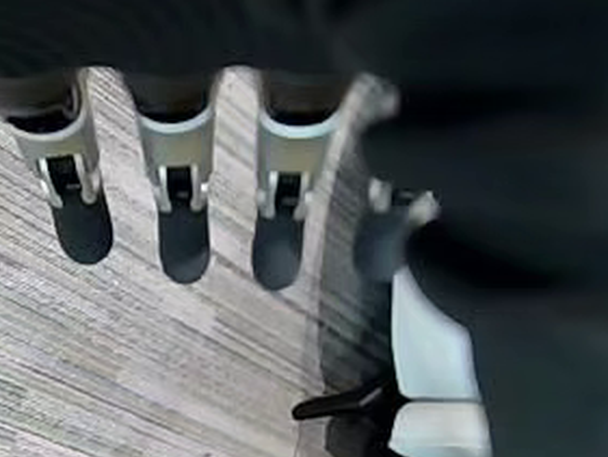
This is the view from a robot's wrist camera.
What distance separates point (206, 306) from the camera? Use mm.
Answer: roughly 788 millimeters
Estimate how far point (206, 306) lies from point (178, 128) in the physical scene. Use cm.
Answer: roughly 64.3 centimeters
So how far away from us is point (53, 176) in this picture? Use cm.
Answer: roughly 15.4 centimeters
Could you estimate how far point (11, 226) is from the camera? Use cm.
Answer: roughly 66.4 centimeters
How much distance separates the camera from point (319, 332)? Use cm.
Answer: roughly 89.7 centimeters
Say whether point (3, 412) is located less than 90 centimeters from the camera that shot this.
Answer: yes
